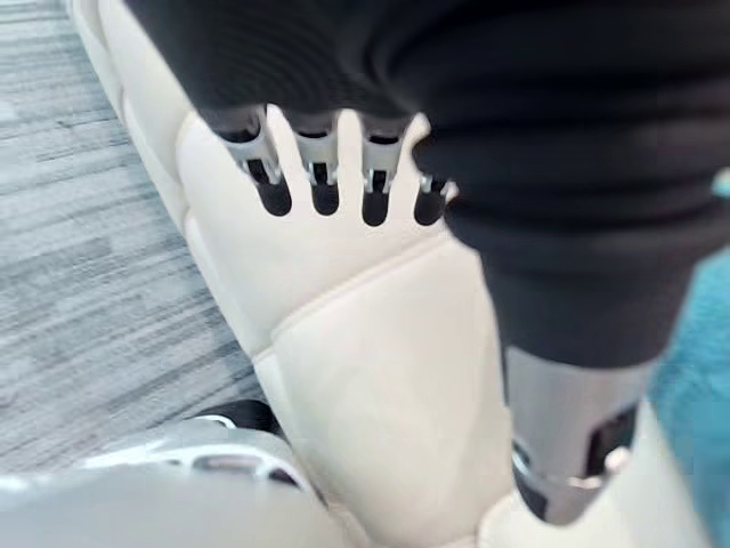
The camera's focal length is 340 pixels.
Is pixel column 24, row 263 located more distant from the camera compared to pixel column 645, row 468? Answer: Yes.
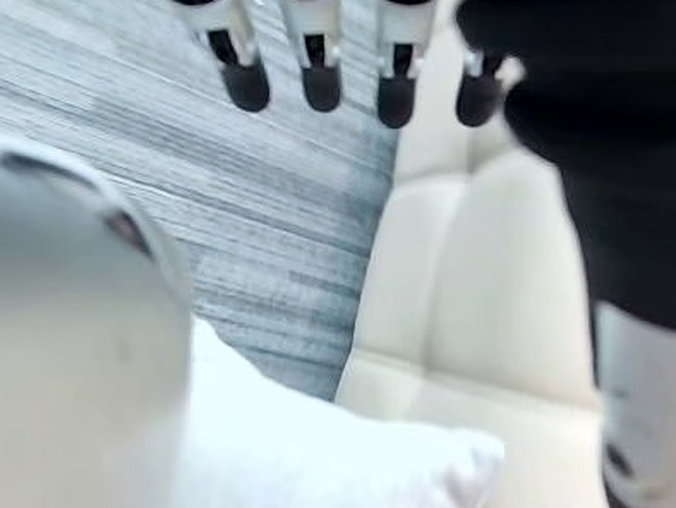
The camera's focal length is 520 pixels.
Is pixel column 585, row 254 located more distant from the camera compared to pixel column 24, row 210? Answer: No.
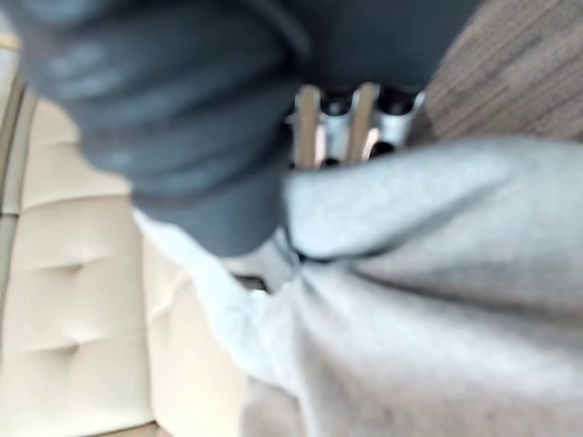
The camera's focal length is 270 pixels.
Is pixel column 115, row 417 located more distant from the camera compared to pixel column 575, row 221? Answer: Yes.
